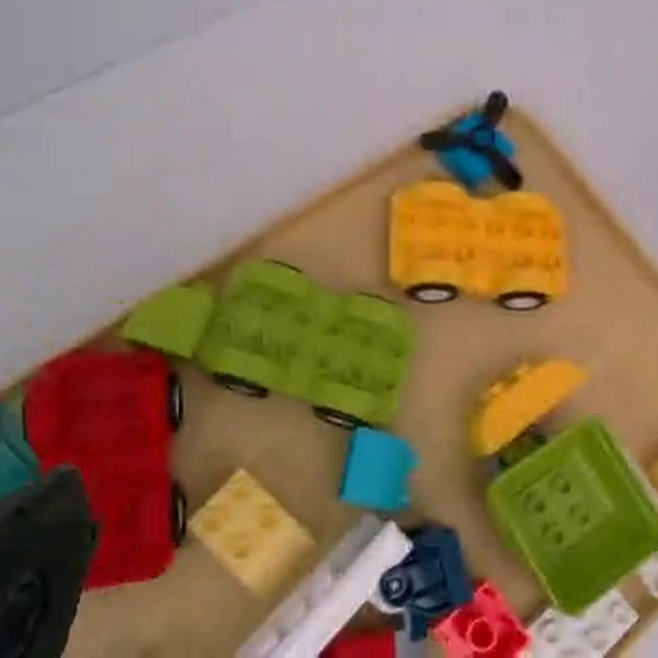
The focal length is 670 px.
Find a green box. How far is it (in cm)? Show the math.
Position in the image: (578, 517)
Edge pixels: (535, 449), (625, 579)
Span in the image = √((625 - 535)² + (579 - 449)²) = 158 px
Actual span ≈ 6.8 cm
Distance = focal length × actual span / span in the image = 670 × 6.8 / 158 = 28.8 cm
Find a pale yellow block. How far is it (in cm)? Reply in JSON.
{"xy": [252, 529], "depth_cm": 28.4}
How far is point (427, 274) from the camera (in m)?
0.332
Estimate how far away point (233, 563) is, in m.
0.279
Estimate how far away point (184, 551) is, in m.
0.294
